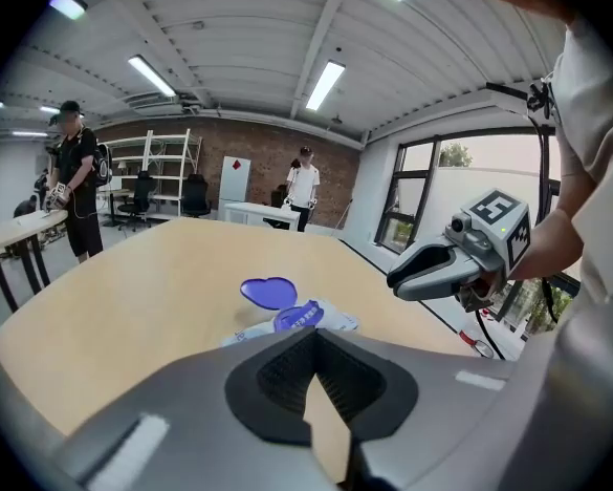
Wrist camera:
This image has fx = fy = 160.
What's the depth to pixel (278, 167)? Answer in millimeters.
I'd say 3602 millimeters.
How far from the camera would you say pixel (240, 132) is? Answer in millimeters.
It's about 3145 millimeters away.
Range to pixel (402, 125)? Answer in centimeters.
Estimated at 220.9 centimeters.
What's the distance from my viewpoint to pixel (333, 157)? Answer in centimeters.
The camera is 374.5 centimeters from pixel (333, 157).
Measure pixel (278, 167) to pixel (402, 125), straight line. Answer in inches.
The distance is about 110.3 inches.
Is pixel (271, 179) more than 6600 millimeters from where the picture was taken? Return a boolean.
False
